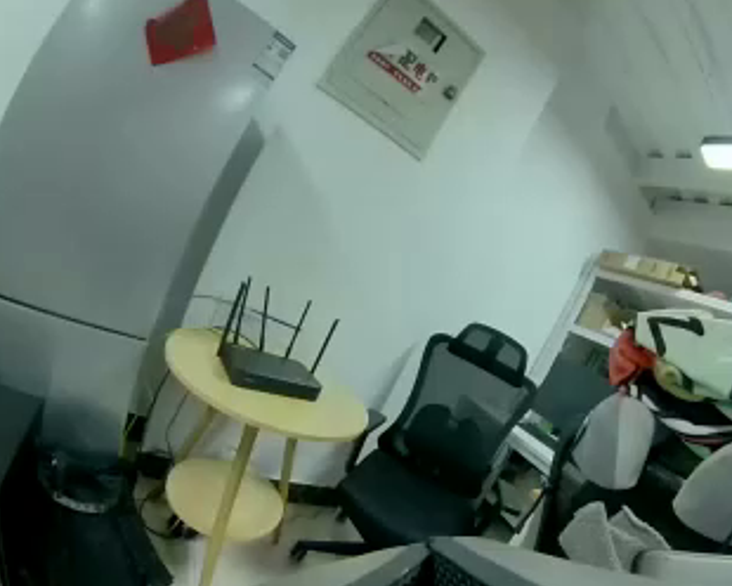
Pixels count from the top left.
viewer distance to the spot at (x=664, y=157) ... 2.30m
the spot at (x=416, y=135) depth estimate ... 1.41m
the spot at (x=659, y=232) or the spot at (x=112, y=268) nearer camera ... the spot at (x=112, y=268)
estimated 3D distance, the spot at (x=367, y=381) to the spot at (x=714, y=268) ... 3.17m
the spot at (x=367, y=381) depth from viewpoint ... 1.56m
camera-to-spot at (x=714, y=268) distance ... 2.26m
